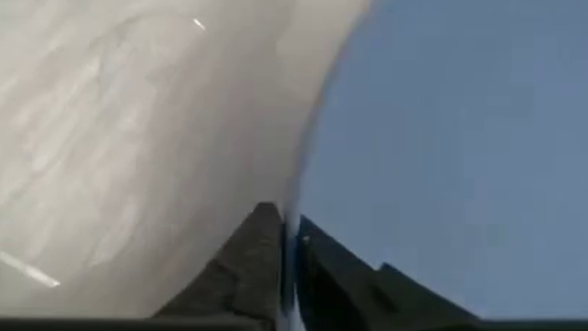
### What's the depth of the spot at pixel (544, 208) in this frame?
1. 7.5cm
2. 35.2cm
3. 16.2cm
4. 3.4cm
3.

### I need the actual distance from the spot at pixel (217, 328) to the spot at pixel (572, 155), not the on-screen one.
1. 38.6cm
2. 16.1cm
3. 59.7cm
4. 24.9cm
2.

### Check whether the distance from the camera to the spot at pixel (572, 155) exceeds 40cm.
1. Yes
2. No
2.

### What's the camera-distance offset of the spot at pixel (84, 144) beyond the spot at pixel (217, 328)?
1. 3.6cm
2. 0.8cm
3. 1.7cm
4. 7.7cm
4.

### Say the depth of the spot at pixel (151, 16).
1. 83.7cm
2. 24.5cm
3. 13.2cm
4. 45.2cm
3.

